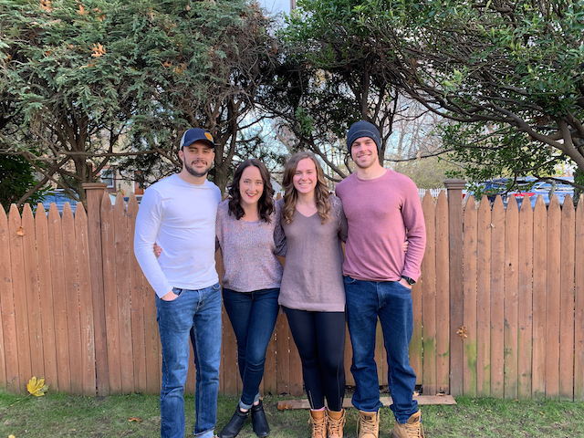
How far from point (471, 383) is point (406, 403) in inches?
39.4

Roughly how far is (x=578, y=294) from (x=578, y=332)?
32cm

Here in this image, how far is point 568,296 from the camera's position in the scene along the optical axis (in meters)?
3.19

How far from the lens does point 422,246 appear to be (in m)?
2.58

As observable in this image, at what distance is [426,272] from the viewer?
3283mm

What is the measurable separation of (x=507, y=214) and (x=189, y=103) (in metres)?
3.33

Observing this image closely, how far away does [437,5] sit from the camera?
319 centimetres

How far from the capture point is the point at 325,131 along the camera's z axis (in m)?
5.76

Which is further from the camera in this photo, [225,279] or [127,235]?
[127,235]

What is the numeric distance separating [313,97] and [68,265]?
377 centimetres

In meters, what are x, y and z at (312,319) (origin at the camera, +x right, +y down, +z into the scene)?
(0.14, 0.69, 2.62)

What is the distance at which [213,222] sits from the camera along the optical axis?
2654 millimetres

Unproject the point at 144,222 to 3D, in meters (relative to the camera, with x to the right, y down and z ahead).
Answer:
(-0.92, 0.02, 2.40)

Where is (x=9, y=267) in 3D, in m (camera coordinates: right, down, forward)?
(-2.55, 0.44, 3.45)

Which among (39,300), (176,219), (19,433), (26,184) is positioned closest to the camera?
(176,219)

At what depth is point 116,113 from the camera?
4.39m

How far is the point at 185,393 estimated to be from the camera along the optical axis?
11.5 ft

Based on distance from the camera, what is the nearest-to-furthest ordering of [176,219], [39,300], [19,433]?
1. [176,219]
2. [19,433]
3. [39,300]

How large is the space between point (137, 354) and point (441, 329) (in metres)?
2.71

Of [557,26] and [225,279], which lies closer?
[225,279]

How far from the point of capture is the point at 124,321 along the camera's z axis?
343cm

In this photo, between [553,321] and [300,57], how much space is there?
13.2 ft

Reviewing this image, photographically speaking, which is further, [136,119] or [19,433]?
[136,119]
